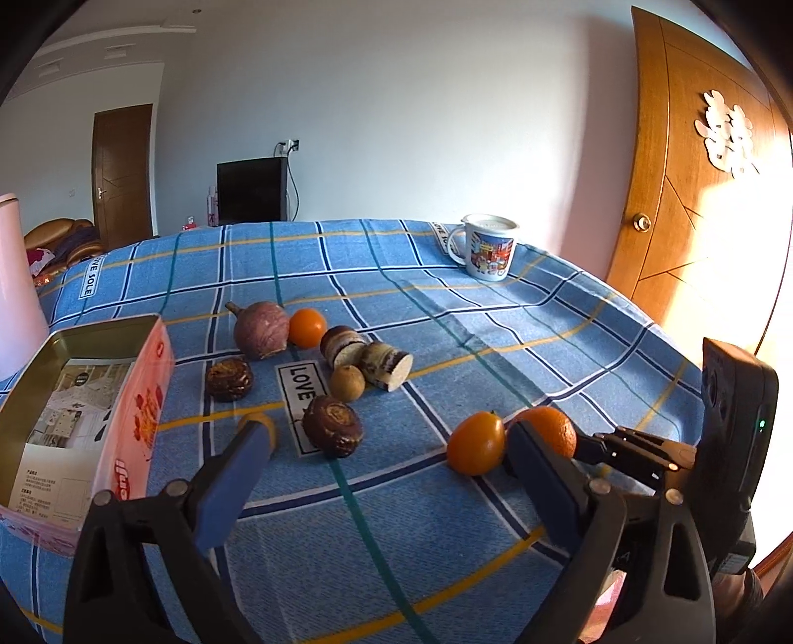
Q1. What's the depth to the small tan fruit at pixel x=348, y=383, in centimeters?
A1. That's 21 cm.

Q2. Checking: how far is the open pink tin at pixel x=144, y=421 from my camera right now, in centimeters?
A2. Close to 14 cm.

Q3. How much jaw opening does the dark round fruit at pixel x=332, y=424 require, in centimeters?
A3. Just about 4 cm.

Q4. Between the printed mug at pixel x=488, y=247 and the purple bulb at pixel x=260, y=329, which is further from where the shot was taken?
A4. the printed mug

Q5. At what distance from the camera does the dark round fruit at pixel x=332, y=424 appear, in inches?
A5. 6 in from the camera.

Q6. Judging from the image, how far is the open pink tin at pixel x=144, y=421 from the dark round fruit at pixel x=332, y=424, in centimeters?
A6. Roughly 13 cm.

